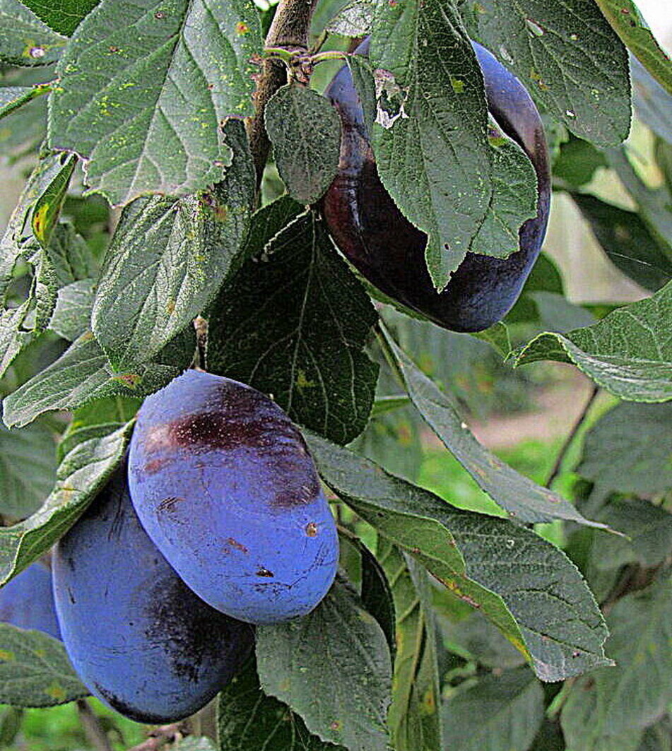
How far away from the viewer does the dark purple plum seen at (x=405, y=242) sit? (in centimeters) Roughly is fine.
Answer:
Maybe 27 cm.
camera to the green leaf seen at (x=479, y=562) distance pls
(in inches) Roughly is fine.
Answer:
11 in from the camera.
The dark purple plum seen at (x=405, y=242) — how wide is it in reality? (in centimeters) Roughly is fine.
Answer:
Something like 4 cm.
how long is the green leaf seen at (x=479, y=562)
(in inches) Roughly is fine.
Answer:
Roughly 3 in.
